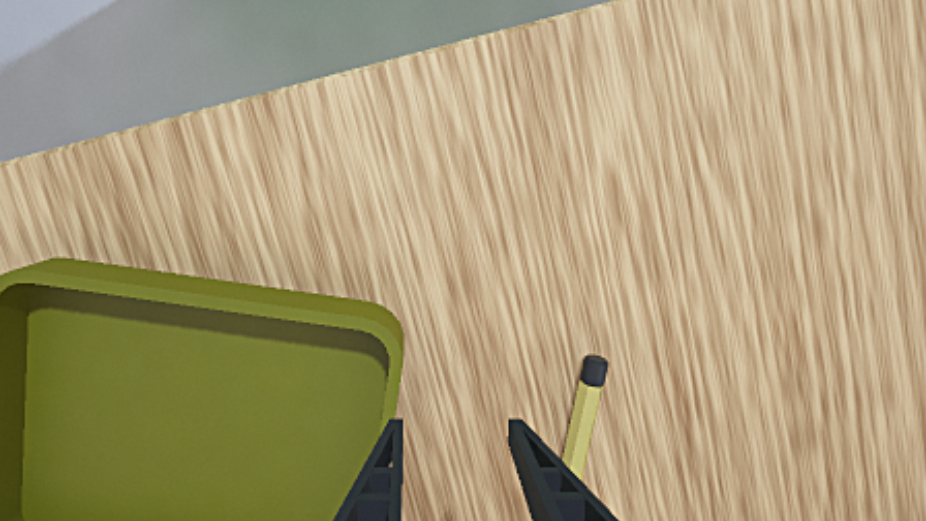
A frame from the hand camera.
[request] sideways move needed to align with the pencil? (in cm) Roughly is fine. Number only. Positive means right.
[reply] 5
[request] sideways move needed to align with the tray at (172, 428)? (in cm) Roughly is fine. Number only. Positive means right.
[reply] -10
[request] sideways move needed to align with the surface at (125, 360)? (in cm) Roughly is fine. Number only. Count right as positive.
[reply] -11
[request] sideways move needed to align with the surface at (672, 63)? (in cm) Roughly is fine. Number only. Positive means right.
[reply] 8
